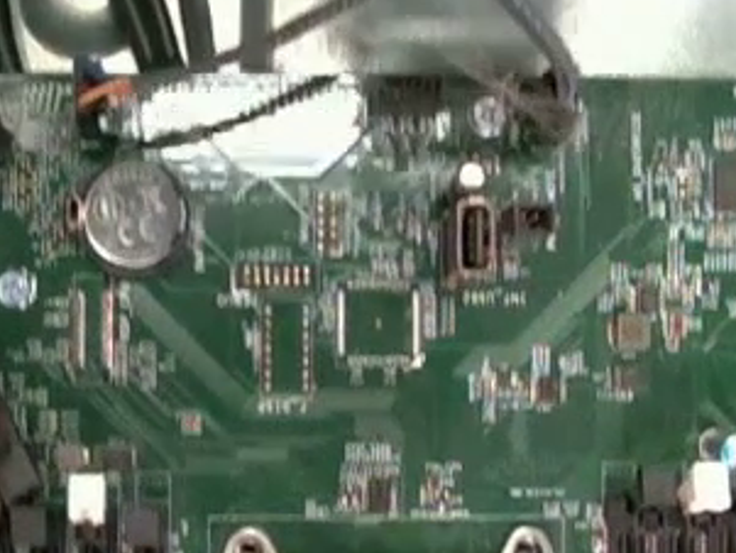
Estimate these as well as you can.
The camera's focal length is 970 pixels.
Would the green motherboard at <465, 363> be more than 8cm from the camera in this shot? (yes/no)
Yes.

From the camera, how far is the spot at pixel <536, 515>? Tell me briefly.
Roughly 19.3cm from the viewpoint.

Depth reading at the spot at pixel <343, 473>? Tell me briefly.
19.0cm from the camera.

Find the distance between the spot at pixel <213, 8> and the camera. Tell me briefly.
Looks like 21.7cm.

Tell me how far into the scene the spot at pixel <724, 387> sits, measured from the camera. Tell me briefly.
It's roughly 20.2cm from the lens.

How much is the distance from the spot at pixel <282, 292> to the green motherboard at <465, 363>? Tell me briefly.
roughly 3.9cm

how far the spot at pixel <328, 160> from the spot at pixel <460, 28>
Tell me briefly.
Somewhere around 4.6cm.

How far into the scene is the spot at pixel <328, 160>, counting from the camera? Tell me briefly.
Maybe 19.9cm.

